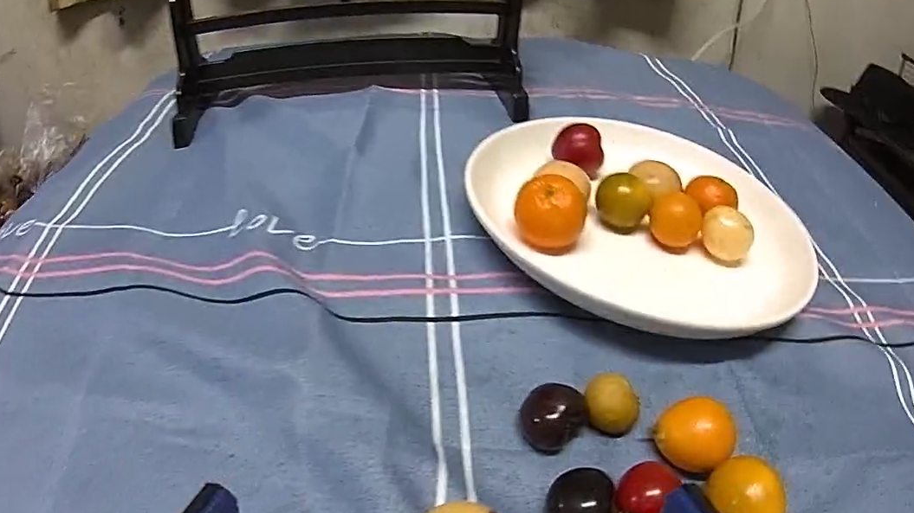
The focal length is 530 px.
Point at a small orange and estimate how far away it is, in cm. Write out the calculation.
Location: (551, 207)
Opposite edges: (516, 199), (583, 226)
Size in the image = sqrt((583 - 516)**2 + (226 - 199)**2) = 72 px
Actual size ~ 4.4 cm
Distance from the camera = focal length * actual size / size in the image = 530 * 4.4 / 72 = 32.4 cm
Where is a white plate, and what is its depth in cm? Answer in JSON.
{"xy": [619, 277], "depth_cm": 31.8}
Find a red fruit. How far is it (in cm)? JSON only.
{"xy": [643, 488], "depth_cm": 19.9}
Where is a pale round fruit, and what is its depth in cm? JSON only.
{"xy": [729, 234], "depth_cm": 31.5}
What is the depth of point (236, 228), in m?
0.334
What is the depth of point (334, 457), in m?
0.220
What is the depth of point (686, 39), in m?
1.031
